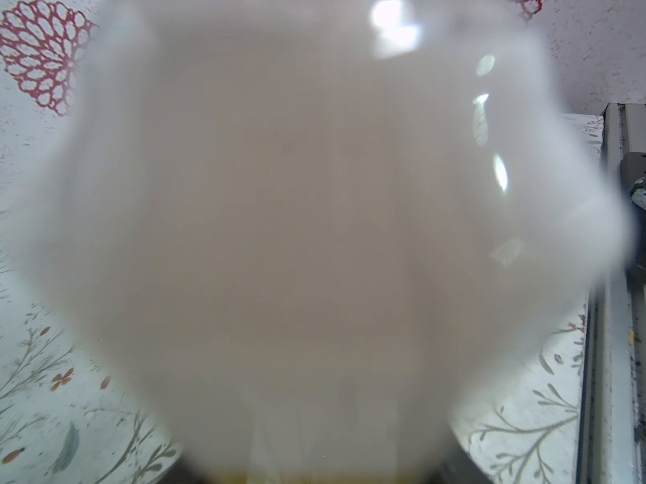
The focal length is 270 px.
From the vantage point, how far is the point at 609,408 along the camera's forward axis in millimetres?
133

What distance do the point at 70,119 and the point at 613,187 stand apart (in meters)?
0.79

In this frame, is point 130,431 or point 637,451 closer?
point 637,451

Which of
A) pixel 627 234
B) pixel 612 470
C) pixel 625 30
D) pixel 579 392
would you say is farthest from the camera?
pixel 625 30

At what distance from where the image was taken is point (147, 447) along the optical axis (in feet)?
0.50

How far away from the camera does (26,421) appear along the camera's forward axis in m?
0.17

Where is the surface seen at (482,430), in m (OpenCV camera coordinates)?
(0.079, 0.088, 0.134)

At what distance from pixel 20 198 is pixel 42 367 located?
0.43 metres

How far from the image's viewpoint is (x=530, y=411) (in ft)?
0.45

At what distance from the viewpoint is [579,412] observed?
0.13 m

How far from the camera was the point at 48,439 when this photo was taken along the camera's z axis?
16.2 cm

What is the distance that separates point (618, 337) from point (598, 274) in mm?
51

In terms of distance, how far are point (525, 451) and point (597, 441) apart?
0.109 feet

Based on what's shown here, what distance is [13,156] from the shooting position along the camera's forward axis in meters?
0.45

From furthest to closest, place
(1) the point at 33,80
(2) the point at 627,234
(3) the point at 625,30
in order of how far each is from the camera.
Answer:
(1) the point at 33,80 → (3) the point at 625,30 → (2) the point at 627,234

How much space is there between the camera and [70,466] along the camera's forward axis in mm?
150

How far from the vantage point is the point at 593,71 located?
399 millimetres

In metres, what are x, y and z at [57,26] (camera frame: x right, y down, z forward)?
(-0.434, -0.332, 0.446)

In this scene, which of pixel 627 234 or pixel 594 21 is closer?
pixel 627 234

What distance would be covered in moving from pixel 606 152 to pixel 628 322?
252mm

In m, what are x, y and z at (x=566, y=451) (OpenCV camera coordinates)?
(0.112, 0.090, 0.123)

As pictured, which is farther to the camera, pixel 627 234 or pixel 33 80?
pixel 33 80

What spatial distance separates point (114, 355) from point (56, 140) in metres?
0.51
